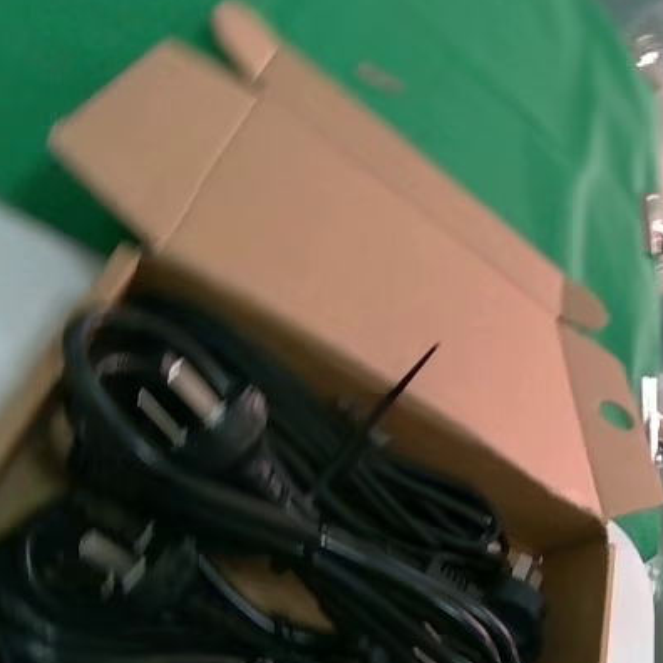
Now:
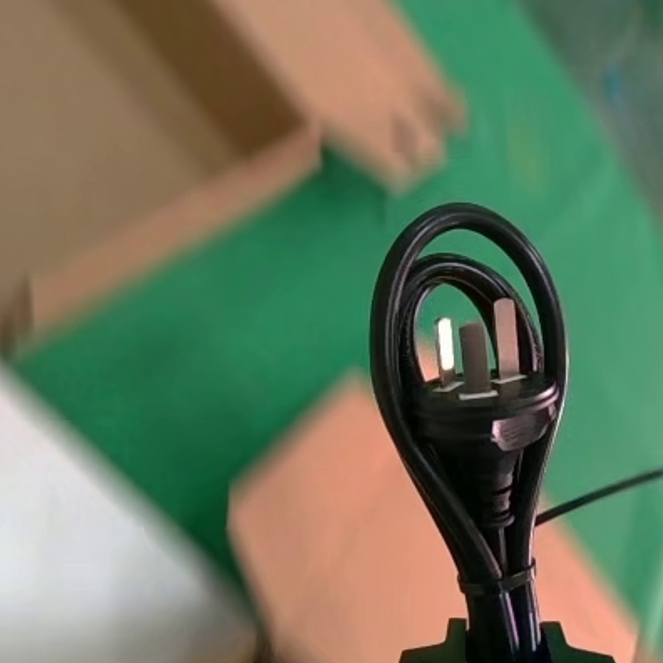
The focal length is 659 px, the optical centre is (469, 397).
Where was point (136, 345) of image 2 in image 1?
out of view
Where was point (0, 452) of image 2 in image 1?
out of view
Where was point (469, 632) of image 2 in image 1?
on the gripper
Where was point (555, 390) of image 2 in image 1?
moved
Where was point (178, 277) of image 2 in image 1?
out of view
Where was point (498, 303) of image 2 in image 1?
moved
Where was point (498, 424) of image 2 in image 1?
moved
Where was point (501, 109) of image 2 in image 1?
out of view
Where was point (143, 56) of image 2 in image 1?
out of view
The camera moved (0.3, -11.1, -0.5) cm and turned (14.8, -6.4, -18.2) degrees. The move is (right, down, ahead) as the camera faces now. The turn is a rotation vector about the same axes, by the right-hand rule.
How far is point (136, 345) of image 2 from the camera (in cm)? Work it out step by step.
Same point in image 1: out of view, so can't triangulate
Estimated depth ≈ 30.7 cm
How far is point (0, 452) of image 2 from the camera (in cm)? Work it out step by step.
Same point in image 1: out of view, so can't triangulate
Estimated depth ≈ 25.1 cm
